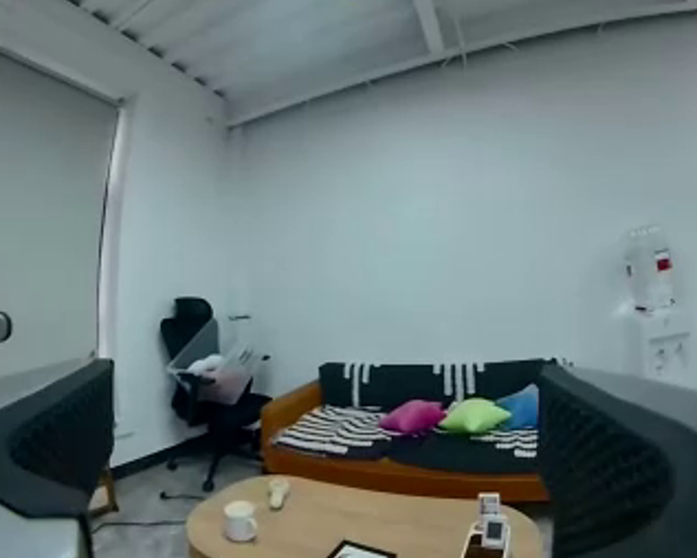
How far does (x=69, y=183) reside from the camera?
162.7cm

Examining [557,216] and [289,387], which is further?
[289,387]

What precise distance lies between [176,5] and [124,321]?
2021 mm

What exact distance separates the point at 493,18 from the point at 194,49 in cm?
213.5

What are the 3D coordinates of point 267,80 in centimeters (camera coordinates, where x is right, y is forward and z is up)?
(-65.4, 235.1, 161.7)

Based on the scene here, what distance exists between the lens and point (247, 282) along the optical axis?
105.18 inches

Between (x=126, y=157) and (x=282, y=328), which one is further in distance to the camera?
(x=282, y=328)

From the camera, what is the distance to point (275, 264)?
2577 mm

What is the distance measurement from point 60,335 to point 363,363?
1.931m

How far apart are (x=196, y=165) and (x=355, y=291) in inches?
62.54

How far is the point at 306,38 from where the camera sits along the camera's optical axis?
191.3 cm

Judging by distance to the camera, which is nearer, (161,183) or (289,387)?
(161,183)

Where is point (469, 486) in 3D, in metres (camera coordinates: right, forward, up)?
(0.523, 1.348, -0.905)

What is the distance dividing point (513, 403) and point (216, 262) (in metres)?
2.248

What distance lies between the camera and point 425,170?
7.071ft

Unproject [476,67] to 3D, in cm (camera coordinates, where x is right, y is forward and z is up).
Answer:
(94.6, 200.1, 146.0)

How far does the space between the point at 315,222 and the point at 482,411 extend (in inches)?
65.08

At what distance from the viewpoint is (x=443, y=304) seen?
2.105 m

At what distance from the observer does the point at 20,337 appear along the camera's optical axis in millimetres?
1383

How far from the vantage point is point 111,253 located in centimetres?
182.6

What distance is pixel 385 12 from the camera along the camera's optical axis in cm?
172.1
